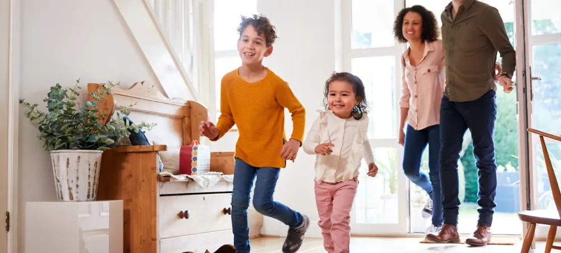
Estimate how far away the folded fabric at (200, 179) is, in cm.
287.7
